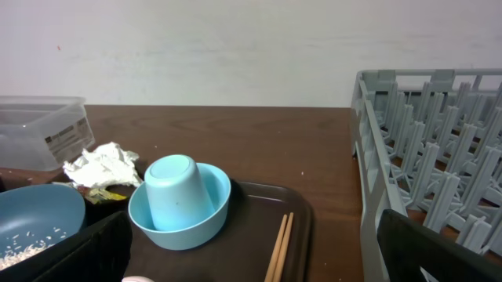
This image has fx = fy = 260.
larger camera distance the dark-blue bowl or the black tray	The dark-blue bowl
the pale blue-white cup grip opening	6 cm
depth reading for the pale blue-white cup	27 cm
